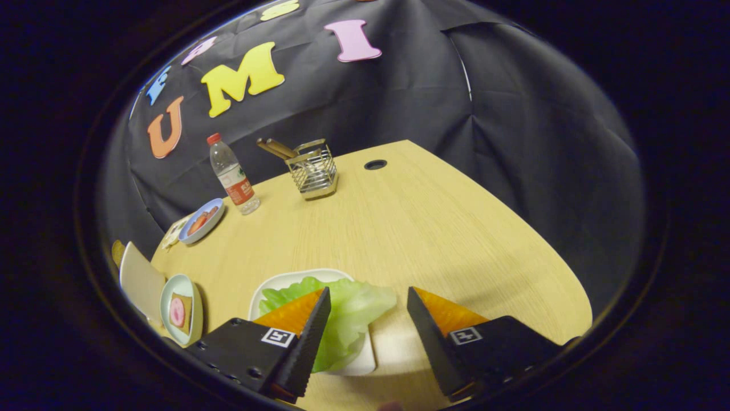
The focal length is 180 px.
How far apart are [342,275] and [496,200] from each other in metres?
0.26

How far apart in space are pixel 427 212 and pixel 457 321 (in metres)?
0.20

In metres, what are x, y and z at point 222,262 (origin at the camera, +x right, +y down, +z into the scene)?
(-0.285, 0.118, 0.251)

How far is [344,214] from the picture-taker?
11.97 inches

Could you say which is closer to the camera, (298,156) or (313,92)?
(298,156)

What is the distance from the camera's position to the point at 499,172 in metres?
0.58

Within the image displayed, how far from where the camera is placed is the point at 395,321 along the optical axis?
0.14 m

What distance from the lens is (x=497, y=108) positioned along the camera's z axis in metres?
0.43

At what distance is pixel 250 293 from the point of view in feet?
0.61

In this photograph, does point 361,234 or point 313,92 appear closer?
point 361,234

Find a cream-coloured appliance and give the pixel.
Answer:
[140, 279]

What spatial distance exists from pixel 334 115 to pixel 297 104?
152 mm

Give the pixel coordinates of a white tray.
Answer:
[288,281]

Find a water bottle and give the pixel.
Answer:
[232, 174]

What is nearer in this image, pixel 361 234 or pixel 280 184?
pixel 361 234

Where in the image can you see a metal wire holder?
(312, 169)

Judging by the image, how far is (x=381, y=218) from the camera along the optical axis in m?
0.27

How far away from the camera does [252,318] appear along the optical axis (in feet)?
0.47

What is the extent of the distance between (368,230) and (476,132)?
26.61 inches

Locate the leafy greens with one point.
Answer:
(349, 315)

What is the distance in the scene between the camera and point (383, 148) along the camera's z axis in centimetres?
54.8

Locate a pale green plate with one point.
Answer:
(194,311)

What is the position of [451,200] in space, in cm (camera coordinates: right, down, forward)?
(13.0, -1.6, 27.4)
